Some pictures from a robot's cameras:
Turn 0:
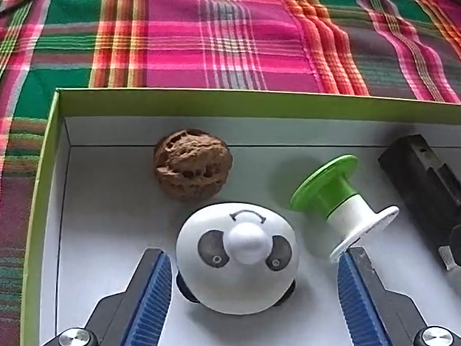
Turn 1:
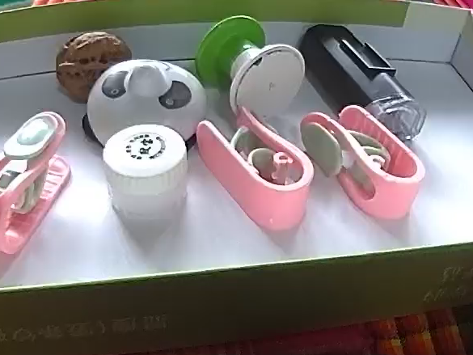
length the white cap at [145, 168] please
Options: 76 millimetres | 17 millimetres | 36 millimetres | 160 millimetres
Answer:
36 millimetres
